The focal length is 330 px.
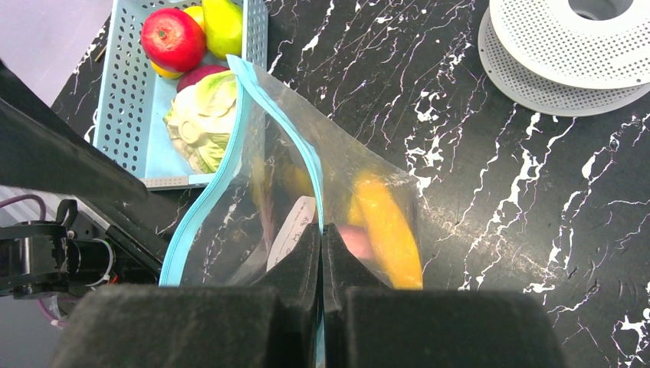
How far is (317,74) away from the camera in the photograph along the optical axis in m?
0.46

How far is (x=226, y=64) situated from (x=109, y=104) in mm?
163

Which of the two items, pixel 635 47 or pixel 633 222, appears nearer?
pixel 635 47

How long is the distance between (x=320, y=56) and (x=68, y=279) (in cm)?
42.3

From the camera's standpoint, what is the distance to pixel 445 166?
38.9 cm

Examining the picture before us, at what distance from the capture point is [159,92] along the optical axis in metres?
0.51

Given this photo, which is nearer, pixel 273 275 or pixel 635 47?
pixel 273 275

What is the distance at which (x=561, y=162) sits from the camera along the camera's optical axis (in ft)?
1.18

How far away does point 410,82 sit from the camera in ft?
1.38

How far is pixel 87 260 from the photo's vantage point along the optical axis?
1.392ft

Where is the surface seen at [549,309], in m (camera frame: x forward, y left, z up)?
(0.336, -0.229, -0.125)

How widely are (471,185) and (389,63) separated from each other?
18.9 cm

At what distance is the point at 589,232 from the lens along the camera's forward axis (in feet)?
1.12

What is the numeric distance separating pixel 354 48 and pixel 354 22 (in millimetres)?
41

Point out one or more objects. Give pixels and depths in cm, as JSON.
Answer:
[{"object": "cabbage", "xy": [202, 119], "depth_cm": 38.9}, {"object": "red apple", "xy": [174, 38], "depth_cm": 41.0}, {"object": "yellow-green fruit", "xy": [221, 15], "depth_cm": 42.3}]

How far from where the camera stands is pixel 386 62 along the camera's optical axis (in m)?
0.43

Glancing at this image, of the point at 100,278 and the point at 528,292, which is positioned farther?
the point at 100,278

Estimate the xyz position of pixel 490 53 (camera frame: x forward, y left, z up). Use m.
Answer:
(0.392, -0.197, 0.160)
